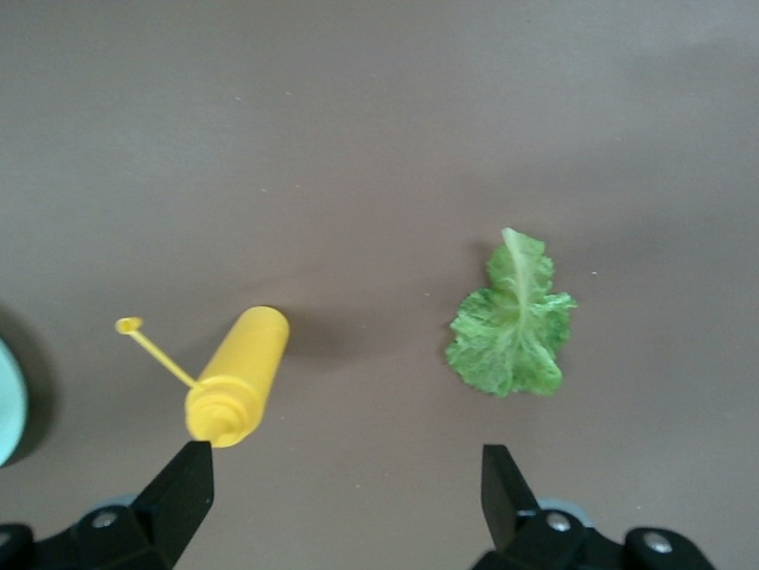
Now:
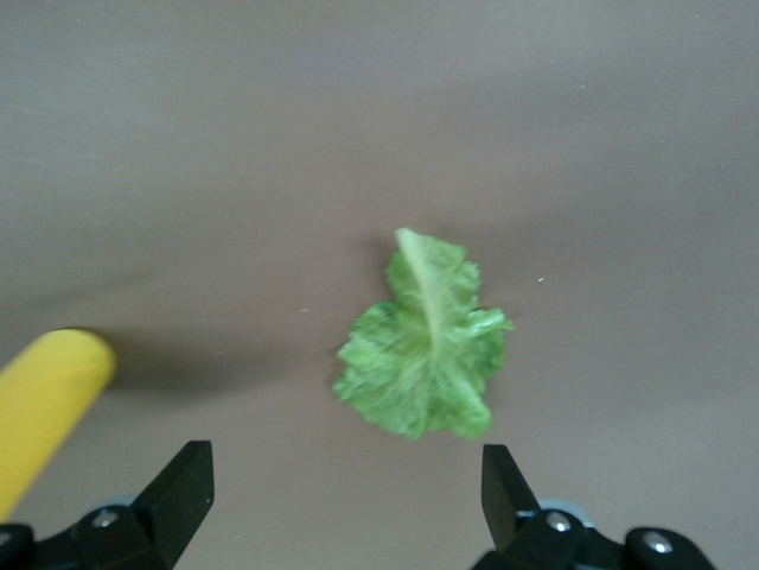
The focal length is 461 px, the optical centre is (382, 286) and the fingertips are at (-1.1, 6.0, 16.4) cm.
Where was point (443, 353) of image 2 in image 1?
[527, 324]
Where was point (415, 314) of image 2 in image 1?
[507, 295]
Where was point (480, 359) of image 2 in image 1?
[551, 334]
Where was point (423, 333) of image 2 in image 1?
[512, 309]
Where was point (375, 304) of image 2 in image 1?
[476, 290]
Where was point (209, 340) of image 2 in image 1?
[358, 316]
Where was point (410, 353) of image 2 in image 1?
[503, 325]
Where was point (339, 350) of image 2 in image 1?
[451, 324]
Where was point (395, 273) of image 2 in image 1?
[494, 265]
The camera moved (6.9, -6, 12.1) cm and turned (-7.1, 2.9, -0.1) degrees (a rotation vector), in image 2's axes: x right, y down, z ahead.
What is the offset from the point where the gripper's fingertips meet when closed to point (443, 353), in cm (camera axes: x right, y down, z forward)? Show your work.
Same point in image 1: (527, 324)
Lens distortion: small
With the camera's turn undone = (527, 324) rotated by (7.1, -2.9, 0.1) degrees = (501, 267)
Shift in y = 267 - 353 = -86 px
Pixels from centre = 267 - 286 = -19 px
Depth = (focal length · move down - pixels from centre · move ahead) / shift = (461 · (-6) - (-19) · 12.1) / (-86) = (-2766 - (-229.9)) / (-86) = -2536.1 / (-86) = 29.5 cm
Right of the camera = (x - centre x) · depth / focal length = (443 - 382) · 29.5 / 461 = 3.9 cm
Down from the camera = (y - centre y) · depth / focal length = (353 - 286) · 29.5 / 461 = 4.3 cm
From the fingertips = (right, down, depth) - fingertips = (3.9, 4.3, 29.5) - (-1.1, 6.0, 16.4) = (5.0, -1.7, 13.1) cm
Would the fingertips close on that exact spot? no
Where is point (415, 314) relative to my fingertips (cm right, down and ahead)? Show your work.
Same point in image 1: (507, 295)
Lens distortion: small
With the camera's turn undone = (507, 295) rotated by (7.1, -2.9, 0.1) degrees = (483, 238)
Shift in y = 238 - 314 = -76 px
Pixels from centre = 238 - 286 = -48 px
Depth = (focal length · move down - pixels from centre · move ahead) / shift = (461 · (-6) - (-48) · 12.1) / (-76) = (-2766 - (-580.8)) / (-76) = -2185.2 / (-76) = 28.8 cm
Right of the camera = (x - centre x) · depth / focal length = (415 - 382) · 28.8 / 461 = 2.1 cm
Down from the camera = (y - centre y) · depth / focal length = (314 - 286) · 28.8 / 461 = 1.7 cm
From the fingertips = (right, down, depth) - fingertips = (2.1, 1.7, 28.8) - (-1.1, 6.0, 16.4) = (3.2, -4.3, 12.4) cm
Would the fingertips close on that exact spot? no
